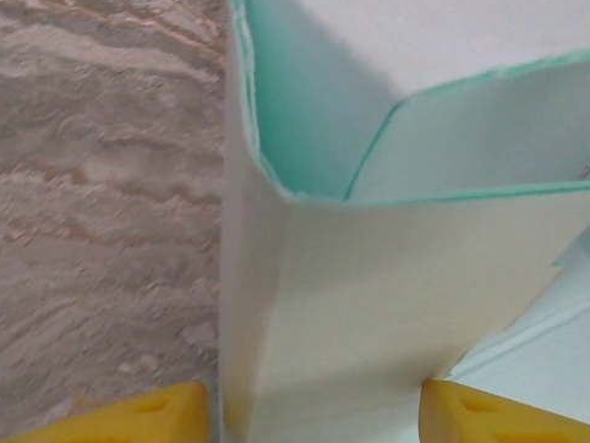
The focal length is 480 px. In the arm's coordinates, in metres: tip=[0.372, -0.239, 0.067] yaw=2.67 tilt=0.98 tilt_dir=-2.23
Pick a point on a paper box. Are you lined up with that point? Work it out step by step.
Paper box: at (388, 124)
Where the gripper would land if lowered vertically: (312, 410)
Offset right in the picture ≈ -0.010 m, after correcting for the viewing angle (in raw pixels, the point is right of the landing spot)
Offset up in the picture ≈ 0.019 m
Picture right, in the arm's axes = (cos(yaw), sin(yaw)) = (cos(2.67), sin(2.67)) = (-0.891, 0.454)
Picture up, in the arm's axes = (-sin(yaw), cos(yaw)) = (-0.454, -0.891)
Move = offset right × picture right + offset up × picture up = -0.010 × (-0.891, 0.454) + 0.019 × (-0.454, -0.891) = (0.000, -0.021) m
New position = tip + move = (0.372, -0.239) + (0.000, -0.021) = (0.372, -0.260) m
Distance to move = √(0.000² + (-0.021)²) = 0.021 m
Lined up (within 0.02 m)? 0.021 ≥ 0.02, so no
